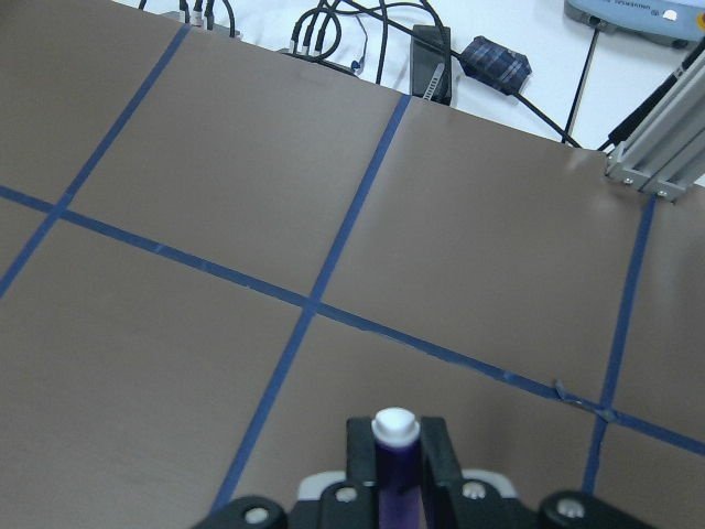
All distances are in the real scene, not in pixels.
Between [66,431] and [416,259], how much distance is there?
0.302 meters

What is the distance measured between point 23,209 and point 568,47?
2.093ft

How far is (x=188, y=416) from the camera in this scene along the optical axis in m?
0.383

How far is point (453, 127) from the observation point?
0.497 meters

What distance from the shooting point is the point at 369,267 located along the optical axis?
43.6cm

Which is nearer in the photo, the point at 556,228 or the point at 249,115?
the point at 556,228

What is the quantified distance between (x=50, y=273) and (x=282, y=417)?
22.9 centimetres

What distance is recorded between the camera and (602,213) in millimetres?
464

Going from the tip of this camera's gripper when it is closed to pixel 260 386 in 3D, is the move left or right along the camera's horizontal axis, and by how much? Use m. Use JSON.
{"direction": "left", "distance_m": 0.086}

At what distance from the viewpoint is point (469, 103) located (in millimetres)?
605

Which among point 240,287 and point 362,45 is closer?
point 240,287

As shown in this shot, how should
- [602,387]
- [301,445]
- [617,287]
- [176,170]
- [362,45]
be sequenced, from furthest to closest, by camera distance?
[362,45] → [176,170] → [617,287] → [602,387] → [301,445]

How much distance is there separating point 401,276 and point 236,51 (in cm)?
29.6

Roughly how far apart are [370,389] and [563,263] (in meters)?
0.201

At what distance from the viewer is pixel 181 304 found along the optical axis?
417 millimetres

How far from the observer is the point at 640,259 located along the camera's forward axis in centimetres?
44.7

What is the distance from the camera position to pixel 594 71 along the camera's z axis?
0.633 metres

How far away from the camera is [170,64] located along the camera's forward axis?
51.6 cm

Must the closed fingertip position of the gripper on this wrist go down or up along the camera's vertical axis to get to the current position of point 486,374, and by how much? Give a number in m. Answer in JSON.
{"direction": "down", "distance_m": 0.028}

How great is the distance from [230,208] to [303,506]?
1.228ft

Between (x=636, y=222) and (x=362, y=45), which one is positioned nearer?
(x=636, y=222)

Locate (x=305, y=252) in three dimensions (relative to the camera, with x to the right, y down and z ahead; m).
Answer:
(-0.043, -0.012, 0.439)

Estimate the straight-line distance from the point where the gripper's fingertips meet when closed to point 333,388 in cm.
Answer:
24.0

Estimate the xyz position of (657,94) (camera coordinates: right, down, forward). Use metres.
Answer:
(0.245, -0.140, 0.413)

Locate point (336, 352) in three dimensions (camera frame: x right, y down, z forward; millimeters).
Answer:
(-15, 68, 406)

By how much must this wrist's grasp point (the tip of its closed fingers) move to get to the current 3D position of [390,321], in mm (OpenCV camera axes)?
(16, -13, 258)

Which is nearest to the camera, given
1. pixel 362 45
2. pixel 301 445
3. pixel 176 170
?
pixel 301 445
